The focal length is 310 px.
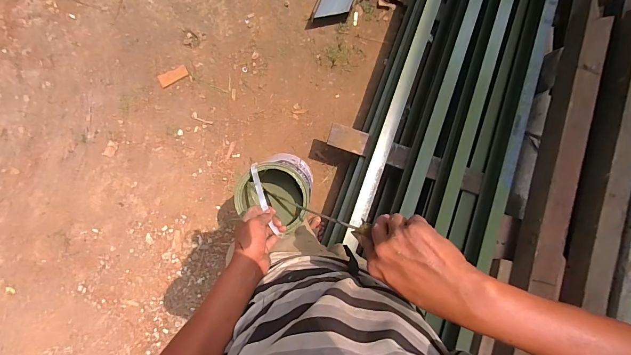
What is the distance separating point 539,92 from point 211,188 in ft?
4.99

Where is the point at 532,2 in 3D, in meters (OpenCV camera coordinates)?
(0.951, -0.768, 1.375)

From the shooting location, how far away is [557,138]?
1.12m

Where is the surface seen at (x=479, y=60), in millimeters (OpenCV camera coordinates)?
(648, -462, 1239)

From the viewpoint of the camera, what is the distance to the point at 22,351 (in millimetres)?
1193

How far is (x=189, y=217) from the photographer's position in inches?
51.74

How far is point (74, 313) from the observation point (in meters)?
1.22

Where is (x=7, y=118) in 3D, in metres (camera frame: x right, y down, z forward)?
(-1.256, -0.242, 1.277)

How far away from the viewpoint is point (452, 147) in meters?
1.22

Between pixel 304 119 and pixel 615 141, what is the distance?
1.21 metres

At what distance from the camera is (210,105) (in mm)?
1369

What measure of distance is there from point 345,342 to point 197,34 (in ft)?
4.87

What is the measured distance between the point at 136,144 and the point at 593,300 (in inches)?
73.95

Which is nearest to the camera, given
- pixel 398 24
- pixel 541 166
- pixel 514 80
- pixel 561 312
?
pixel 561 312

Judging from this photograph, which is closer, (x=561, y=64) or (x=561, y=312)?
(x=561, y=312)

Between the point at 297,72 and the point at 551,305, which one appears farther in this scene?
the point at 297,72

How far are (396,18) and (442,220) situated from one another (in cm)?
100.1

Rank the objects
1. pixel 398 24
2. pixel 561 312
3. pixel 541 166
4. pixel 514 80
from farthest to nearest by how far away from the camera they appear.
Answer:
pixel 398 24 > pixel 514 80 > pixel 541 166 > pixel 561 312

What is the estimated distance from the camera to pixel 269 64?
56.49 inches

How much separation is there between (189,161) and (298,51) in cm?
69.4

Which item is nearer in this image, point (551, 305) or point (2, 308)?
point (551, 305)

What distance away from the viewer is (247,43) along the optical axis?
143.3 centimetres

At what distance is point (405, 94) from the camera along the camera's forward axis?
3.746 ft
